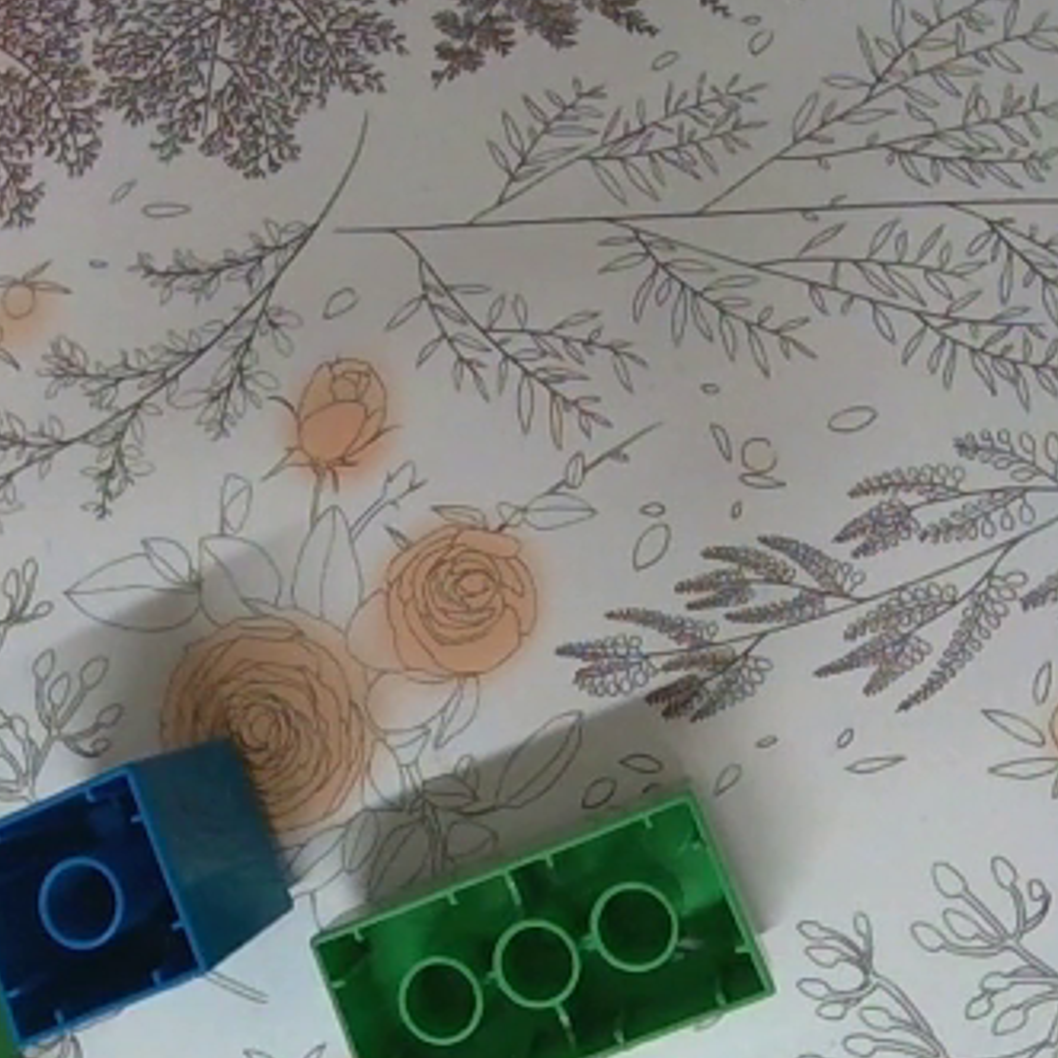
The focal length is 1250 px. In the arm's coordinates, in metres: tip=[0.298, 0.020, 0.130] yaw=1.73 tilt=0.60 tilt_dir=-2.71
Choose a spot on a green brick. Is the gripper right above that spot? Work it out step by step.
Green brick: pixel (580, 950)
Spot straight below the gripper: (637, 796)
Offset right in the image ≈ -0.009 m
Offset up in the image ≈ -0.023 m
Image right, in the arm's axes = (cos(yaw), sin(yaw)) = (cos(1.73), sin(1.73)) = (-0.159, 0.987)
Image up, in the arm's axes = (-sin(yaw), cos(yaw)) = (-0.987, -0.159)
Move = offset right × image right + offset up × image up = -0.009 × (-0.159, 0.987) + (-0.023) × (-0.987, -0.159) = (0.024, -0.005) m
Target = tip + move = (0.298, 0.020) + (0.024, -0.005) = (0.322, 0.015) m
Distance to move = √(0.024² + (-0.005)²) = 0.025 m
Lined up (within 0.02 m)? 0.025 ≥ 0.02, so no
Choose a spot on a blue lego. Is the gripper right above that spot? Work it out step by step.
Blue lego: pixel (110, 893)
Spot straight below the gripper: (637, 796)
Offset right in the image ≈ -0.078 m
Offset up in the image ≈ -0.013 m
Image right, in the arm's axes = (cos(yaw), sin(yaw)) = (cos(1.73), sin(1.73)) = (-0.159, 0.987)
Image up, in the arm's axes = (-sin(yaw), cos(yaw)) = (-0.987, -0.159)
Move = offset right × image right + offset up × image up = -0.078 × (-0.159, 0.987) + (-0.013) × (-0.987, -0.159) = (0.025, -0.075) m
Target = tip + move = (0.298, 0.020) + (0.025, -0.075) = (0.323, -0.055) m
Distance to move = √(0.025² + (-0.075)²) = 0.079 m
Lined up (within 0.02 m)? 0.079 ≥ 0.02, so no
